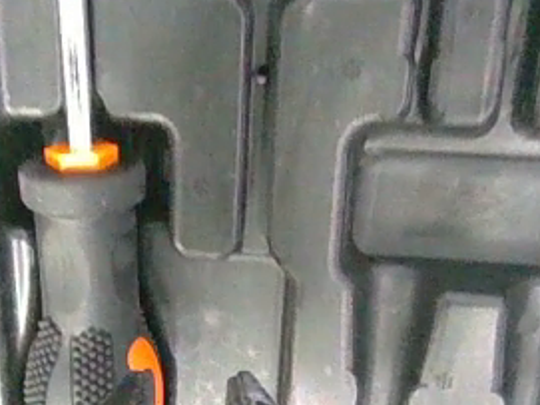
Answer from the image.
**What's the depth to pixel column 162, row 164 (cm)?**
Depth: 15.5 centimeters.

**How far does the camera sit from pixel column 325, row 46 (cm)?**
It's about 14.4 centimeters away.

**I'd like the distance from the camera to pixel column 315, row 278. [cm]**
The camera is 15.6 centimeters from pixel column 315, row 278.

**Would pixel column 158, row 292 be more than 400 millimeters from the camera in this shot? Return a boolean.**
false

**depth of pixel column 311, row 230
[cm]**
15.3 centimeters or so.

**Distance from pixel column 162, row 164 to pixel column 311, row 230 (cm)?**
Roughly 3.2 centimeters.

